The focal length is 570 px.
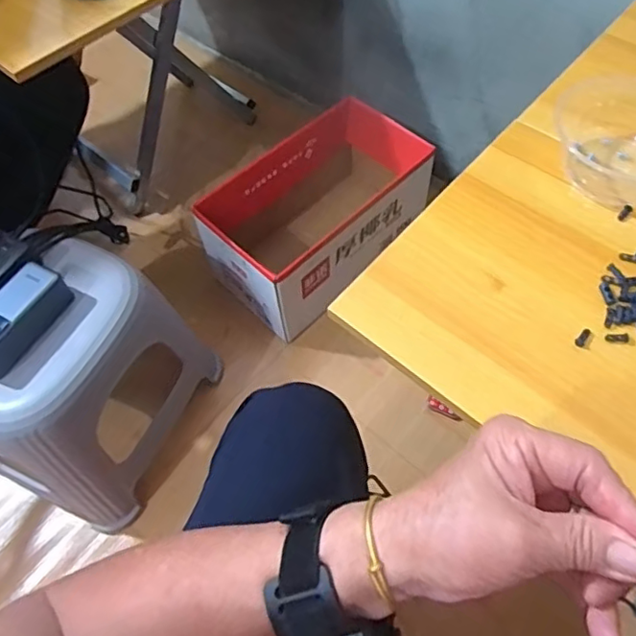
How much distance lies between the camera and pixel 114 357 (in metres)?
0.69

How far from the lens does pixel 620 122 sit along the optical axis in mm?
486

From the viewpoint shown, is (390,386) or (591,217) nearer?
(591,217)

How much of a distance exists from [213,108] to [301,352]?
642 millimetres

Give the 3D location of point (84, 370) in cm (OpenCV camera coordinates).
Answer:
(-26.3, 5.6, 67.2)

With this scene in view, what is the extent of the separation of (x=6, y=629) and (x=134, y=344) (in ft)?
1.45

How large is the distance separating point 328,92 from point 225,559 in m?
1.14

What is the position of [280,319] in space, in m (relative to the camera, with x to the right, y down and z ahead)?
(-0.058, -0.001, 0.918)

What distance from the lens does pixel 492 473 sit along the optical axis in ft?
0.83

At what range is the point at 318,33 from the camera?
3.634ft

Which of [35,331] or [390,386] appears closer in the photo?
[35,331]

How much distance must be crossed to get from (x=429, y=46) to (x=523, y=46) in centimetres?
17.1

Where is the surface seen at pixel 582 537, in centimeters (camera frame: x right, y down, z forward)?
(10.6, 8.6, 23.7)

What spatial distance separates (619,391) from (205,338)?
0.75m

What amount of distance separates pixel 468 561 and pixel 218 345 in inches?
31.92

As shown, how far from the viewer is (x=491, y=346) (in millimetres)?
434

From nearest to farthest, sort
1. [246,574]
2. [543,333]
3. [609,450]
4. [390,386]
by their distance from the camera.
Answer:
[246,574] → [609,450] → [543,333] → [390,386]

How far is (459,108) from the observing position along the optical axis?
93.5 cm

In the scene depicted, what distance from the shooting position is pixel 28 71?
0.64 meters

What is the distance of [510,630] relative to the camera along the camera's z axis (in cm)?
77.8

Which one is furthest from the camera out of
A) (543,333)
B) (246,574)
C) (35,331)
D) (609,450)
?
(35,331)

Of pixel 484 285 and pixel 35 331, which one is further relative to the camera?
pixel 35 331

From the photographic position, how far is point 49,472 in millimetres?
716
